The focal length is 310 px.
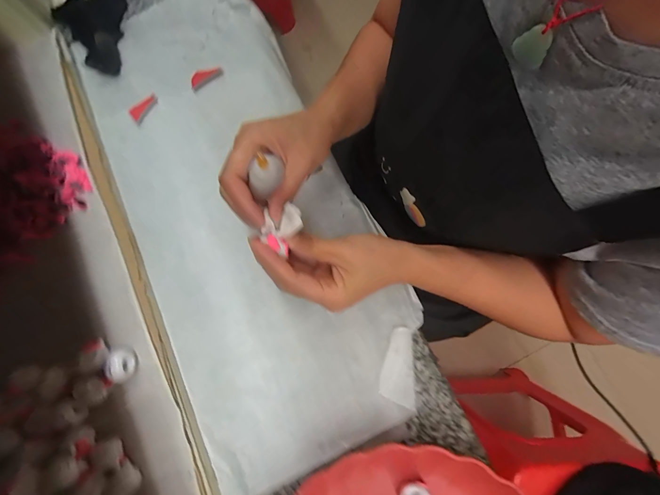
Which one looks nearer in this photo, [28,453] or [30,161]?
[28,453]

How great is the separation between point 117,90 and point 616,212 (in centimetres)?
44.6

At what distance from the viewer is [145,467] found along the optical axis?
249mm

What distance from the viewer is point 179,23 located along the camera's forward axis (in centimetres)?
34.8

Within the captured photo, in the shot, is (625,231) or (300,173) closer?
(625,231)

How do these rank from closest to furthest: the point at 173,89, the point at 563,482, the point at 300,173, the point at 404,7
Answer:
1. the point at 300,173
2. the point at 404,7
3. the point at 173,89
4. the point at 563,482

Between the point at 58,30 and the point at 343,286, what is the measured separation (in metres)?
0.422

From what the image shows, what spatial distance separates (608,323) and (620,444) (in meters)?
0.551

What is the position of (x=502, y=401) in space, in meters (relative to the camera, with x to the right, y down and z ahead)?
(0.577, 0.514, 1.021)

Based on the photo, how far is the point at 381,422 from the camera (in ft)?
0.876

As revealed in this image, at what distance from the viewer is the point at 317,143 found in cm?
23.7

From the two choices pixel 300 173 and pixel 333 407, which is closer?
pixel 300 173

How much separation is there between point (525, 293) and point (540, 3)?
21.5cm

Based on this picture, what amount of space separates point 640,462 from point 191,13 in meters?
0.939

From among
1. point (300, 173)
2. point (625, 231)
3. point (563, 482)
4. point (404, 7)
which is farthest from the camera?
point (563, 482)

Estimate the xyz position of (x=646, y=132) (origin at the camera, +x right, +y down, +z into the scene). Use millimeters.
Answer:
(152, -55, 146)

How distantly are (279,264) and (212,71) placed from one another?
259mm

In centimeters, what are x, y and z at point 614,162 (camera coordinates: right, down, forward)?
(15.4, -4.6, 16.5)

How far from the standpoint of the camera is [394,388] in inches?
10.64

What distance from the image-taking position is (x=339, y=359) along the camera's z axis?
10.98 inches

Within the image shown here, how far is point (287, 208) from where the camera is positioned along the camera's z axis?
0.715ft

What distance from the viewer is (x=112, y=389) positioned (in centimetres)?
25.7

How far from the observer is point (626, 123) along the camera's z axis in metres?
0.153
